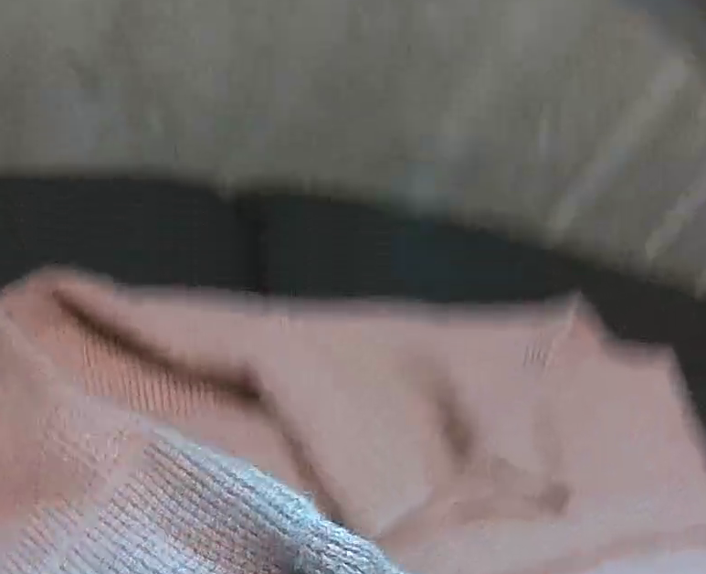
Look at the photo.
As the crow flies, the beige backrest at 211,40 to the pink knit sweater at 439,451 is 33.2 centimeters.
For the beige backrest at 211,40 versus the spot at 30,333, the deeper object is the beige backrest at 211,40.
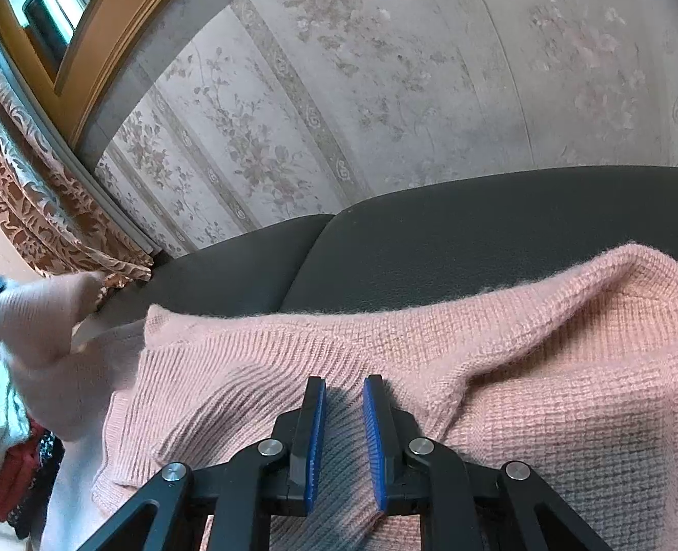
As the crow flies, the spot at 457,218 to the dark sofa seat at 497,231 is 3.4 centimeters.
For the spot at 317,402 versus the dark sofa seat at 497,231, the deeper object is the dark sofa seat at 497,231.
